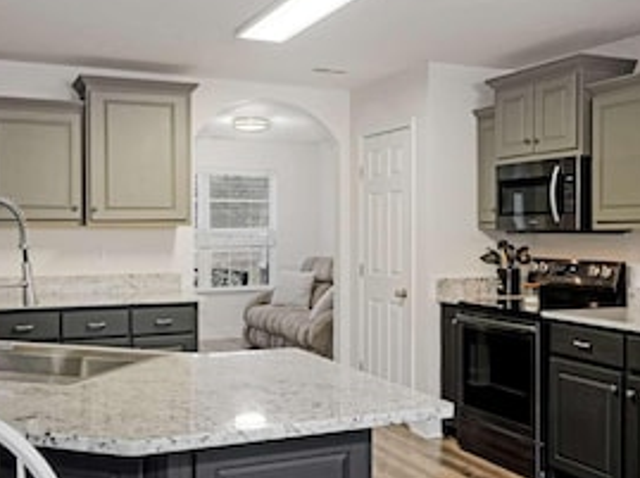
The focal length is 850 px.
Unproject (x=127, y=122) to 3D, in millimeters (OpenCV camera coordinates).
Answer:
(-1206, -735, 5367)

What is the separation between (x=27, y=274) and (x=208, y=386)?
88cm

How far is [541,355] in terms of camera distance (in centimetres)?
437

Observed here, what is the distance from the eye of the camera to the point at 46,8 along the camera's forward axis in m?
4.10

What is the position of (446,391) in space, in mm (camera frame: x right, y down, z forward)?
(783, 939, 5227)

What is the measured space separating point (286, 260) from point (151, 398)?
300 inches

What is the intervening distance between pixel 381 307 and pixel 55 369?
10.8 feet

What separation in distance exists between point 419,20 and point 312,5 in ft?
2.07

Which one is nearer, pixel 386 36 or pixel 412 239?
pixel 386 36

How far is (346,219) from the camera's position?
20.5 ft

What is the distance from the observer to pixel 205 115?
5930mm

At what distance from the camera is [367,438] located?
2270 mm

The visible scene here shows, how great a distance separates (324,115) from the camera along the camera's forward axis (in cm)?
624

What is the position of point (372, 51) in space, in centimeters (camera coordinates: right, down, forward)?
(31, -110, 492)

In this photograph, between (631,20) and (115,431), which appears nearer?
(115,431)

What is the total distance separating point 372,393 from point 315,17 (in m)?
2.33

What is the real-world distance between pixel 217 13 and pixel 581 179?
2109 mm

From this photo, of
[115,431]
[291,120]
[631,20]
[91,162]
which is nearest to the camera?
[115,431]

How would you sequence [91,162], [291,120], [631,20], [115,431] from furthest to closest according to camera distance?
[291,120], [91,162], [631,20], [115,431]

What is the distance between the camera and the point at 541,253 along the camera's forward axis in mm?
5310

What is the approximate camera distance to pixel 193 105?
5.82 metres

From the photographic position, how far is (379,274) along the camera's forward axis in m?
5.88

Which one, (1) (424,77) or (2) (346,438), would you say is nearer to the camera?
(2) (346,438)
